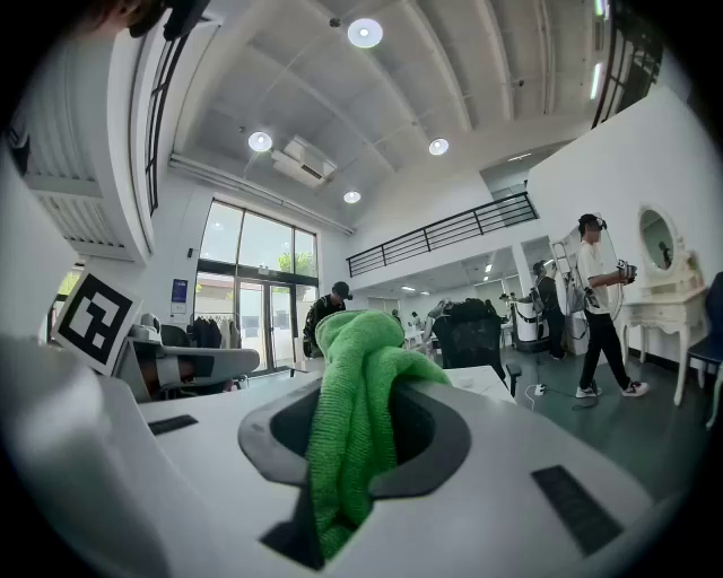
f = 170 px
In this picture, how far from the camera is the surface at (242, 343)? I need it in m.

3.4m

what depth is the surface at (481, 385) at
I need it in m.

0.6m

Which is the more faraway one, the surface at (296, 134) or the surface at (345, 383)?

the surface at (296, 134)

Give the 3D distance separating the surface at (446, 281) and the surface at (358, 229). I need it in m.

3.7m

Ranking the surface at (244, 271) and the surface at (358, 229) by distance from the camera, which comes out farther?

the surface at (358, 229)

